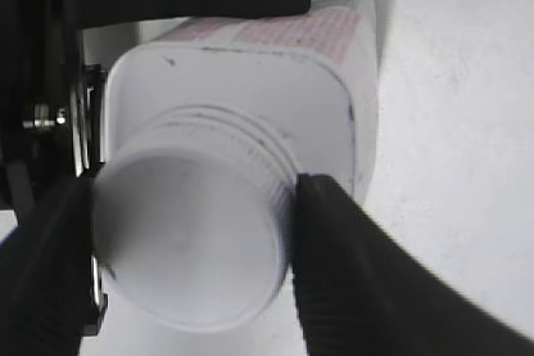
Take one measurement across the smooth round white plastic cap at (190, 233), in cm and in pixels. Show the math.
Physical size: about 4.4 cm
Edges: (182, 329), (202, 105)
Size in the image = sqrt((202 - 182)^2 + (329 - 105)^2) = 225 px
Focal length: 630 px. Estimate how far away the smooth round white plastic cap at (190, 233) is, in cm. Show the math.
Depth = focal length * physical size / size in the image = 630 * 4.4 / 225 = 12.3 cm
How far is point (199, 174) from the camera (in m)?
0.114
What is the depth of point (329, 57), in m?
0.136
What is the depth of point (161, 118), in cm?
12.8
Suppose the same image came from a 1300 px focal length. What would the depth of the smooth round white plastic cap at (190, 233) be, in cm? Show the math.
Depth = focal length * physical size / size in the image = 1300 * 4.4 / 225 = 25.4 cm
